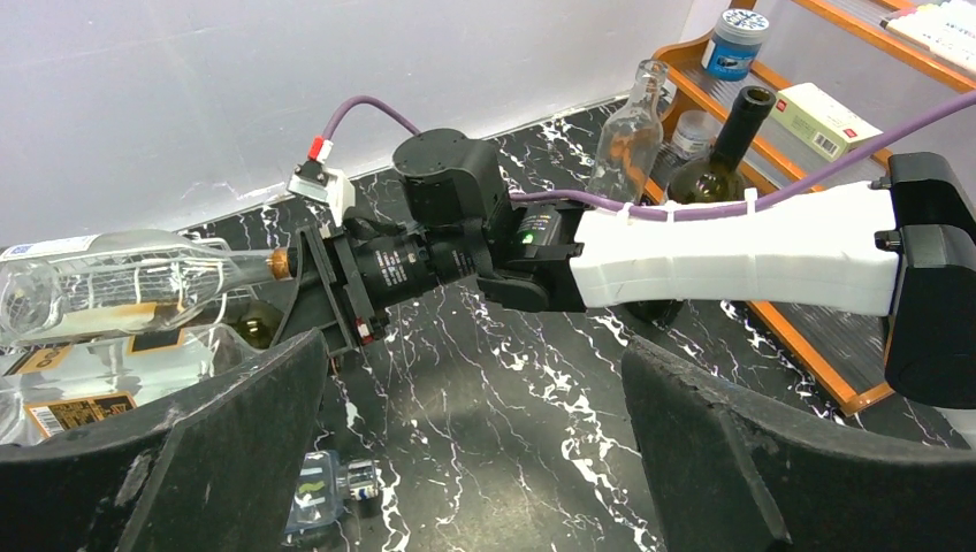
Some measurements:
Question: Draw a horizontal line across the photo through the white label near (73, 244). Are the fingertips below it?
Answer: Yes.

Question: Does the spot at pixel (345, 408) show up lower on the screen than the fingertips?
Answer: Yes.

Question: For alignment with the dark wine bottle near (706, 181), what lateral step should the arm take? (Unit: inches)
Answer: 8.5 inches to the right.

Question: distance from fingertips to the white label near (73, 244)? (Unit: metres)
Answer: 0.434 metres.

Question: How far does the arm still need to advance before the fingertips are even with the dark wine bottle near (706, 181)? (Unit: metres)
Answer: 0.288 metres.

